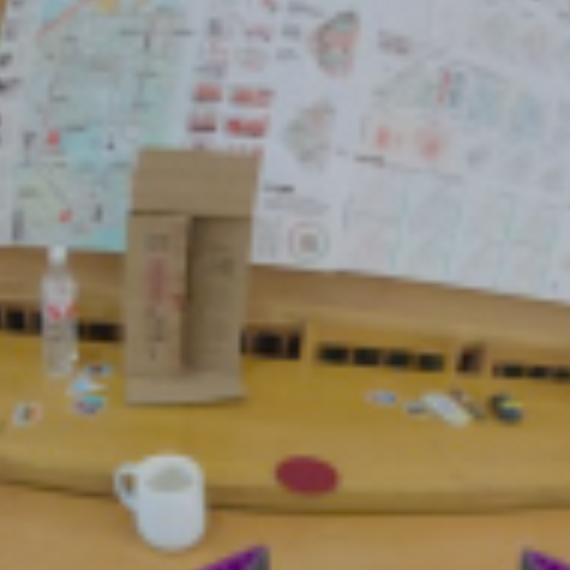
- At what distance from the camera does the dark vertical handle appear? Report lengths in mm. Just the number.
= dark vertical handle not found
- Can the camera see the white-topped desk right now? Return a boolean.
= false
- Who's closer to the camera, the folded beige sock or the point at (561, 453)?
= folded beige sock not visible
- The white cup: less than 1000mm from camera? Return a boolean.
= true
